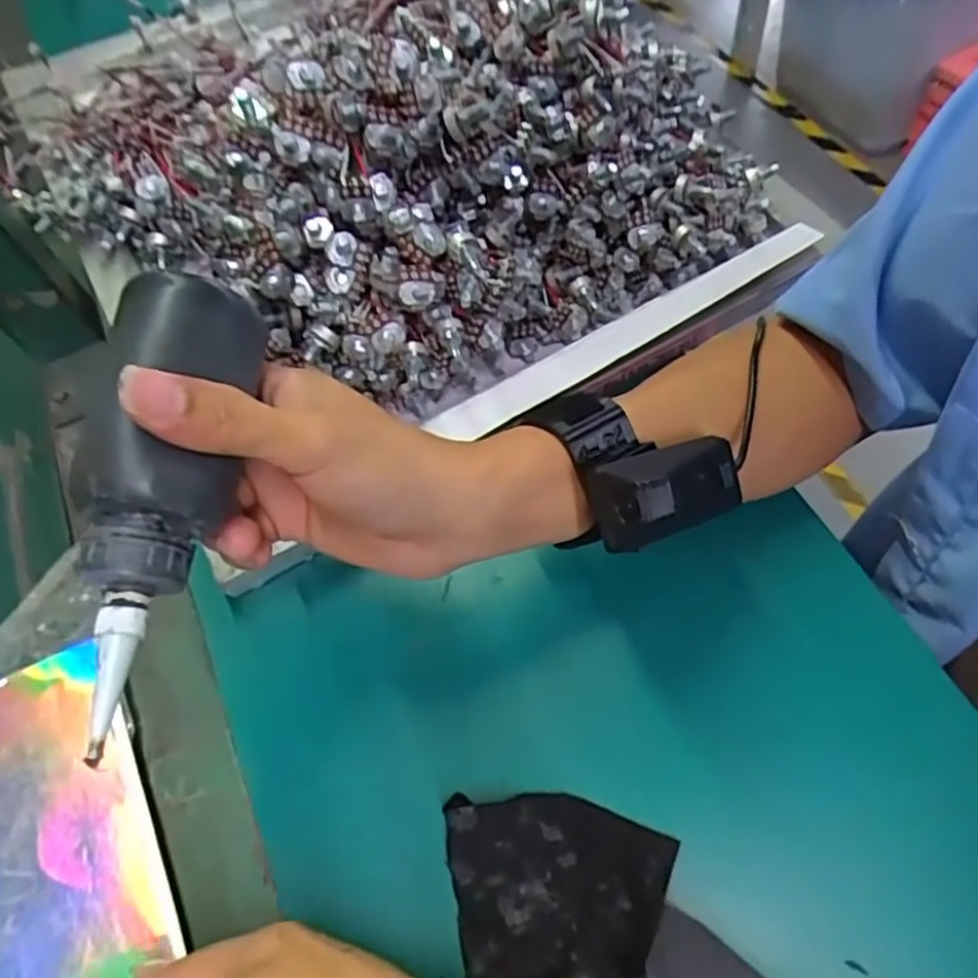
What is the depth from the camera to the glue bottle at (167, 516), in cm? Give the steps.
Opposite edges: (216, 281), (87, 763)
Physical size across the line of sight ≈ 15.5 cm
Apparent size = √((216 - 87)² + (763 - 281)²) = 499 px
Focal length ≈ 710 px
Distance = focal length · physical size / apparent size = 710 · 15.5 / 499 = 22.1 cm
